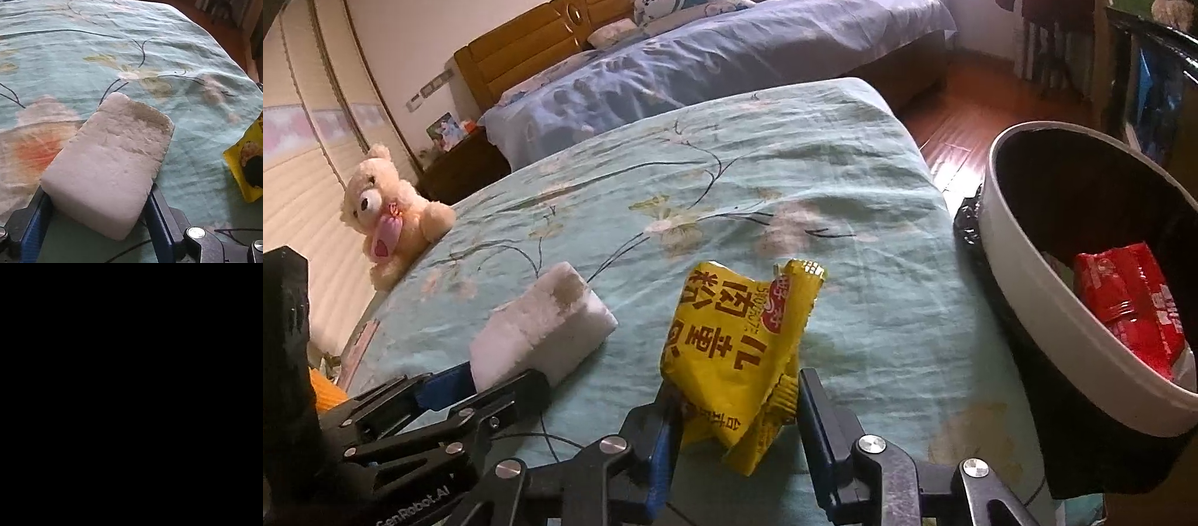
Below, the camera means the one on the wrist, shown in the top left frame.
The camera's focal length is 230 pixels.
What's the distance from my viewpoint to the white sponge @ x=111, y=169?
10.9 centimetres
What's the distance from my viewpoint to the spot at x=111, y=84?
19.9 centimetres
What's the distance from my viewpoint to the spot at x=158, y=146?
12.4 centimetres
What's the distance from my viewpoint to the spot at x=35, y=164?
13.3 centimetres
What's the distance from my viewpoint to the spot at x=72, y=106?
17.3 centimetres
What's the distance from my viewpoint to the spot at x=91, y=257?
10.4 centimetres
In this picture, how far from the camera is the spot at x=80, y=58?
21.8 centimetres
